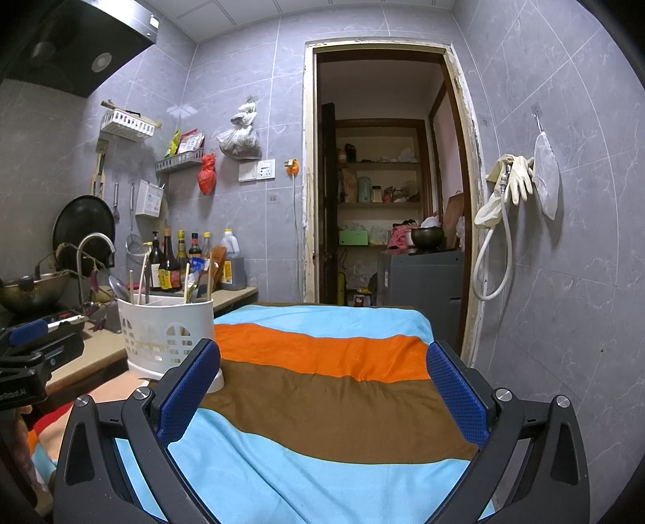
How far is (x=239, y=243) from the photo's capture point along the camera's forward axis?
1.05m

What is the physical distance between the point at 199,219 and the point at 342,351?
0.97 m

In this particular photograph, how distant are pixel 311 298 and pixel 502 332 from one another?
0.84 m

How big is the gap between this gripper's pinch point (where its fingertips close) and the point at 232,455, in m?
0.17

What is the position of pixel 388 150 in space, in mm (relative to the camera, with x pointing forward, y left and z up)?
(2125, -651, 1136)

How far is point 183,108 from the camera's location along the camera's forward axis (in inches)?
40.62

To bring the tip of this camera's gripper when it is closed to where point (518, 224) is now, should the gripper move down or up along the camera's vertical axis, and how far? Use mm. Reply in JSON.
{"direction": "up", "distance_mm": 207}

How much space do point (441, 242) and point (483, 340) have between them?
700 millimetres

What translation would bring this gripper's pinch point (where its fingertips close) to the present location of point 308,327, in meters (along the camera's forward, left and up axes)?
(0.419, 0.027, -0.095)

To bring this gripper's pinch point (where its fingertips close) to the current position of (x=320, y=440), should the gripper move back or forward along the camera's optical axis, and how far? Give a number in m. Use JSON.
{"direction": "forward", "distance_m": 0.081}

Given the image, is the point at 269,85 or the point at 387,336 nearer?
the point at 387,336

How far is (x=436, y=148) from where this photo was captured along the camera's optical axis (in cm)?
179.7

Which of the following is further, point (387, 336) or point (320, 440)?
point (387, 336)

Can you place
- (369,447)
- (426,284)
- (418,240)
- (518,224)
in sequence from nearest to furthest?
(369,447)
(518,224)
(426,284)
(418,240)

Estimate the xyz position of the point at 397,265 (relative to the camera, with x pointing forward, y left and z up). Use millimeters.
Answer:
(1283, -415, 24)

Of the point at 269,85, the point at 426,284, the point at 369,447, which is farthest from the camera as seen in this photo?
the point at 426,284

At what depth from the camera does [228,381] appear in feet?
1.07

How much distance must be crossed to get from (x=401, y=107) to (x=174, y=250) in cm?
224.5

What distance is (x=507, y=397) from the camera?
0.06 meters

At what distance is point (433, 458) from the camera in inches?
6.68

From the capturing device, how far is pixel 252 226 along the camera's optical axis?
1.03 m

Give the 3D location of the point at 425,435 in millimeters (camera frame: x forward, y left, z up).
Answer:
(205, -113, -178)

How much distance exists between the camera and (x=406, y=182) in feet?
7.02

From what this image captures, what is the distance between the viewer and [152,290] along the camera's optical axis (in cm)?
91.1

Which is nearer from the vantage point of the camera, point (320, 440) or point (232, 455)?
point (232, 455)

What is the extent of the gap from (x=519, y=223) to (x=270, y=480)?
1025 millimetres

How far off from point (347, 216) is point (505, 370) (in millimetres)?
1846
